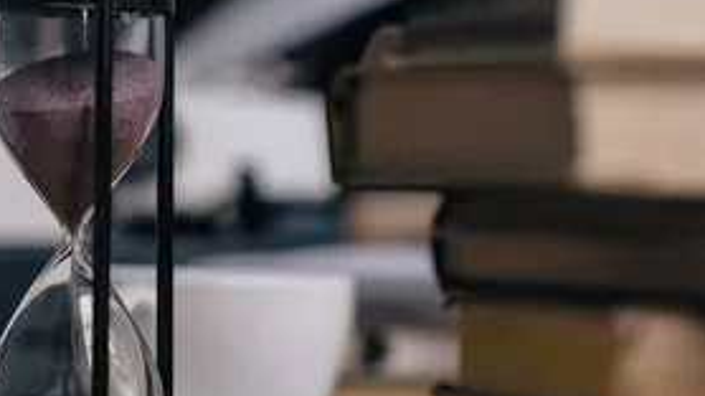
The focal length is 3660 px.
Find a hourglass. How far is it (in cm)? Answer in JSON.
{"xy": [74, 163], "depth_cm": 105.5}
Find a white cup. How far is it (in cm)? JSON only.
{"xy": [247, 343], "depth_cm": 123.3}
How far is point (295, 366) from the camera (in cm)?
124.3
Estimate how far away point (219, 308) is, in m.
1.22
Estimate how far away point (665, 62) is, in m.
0.89
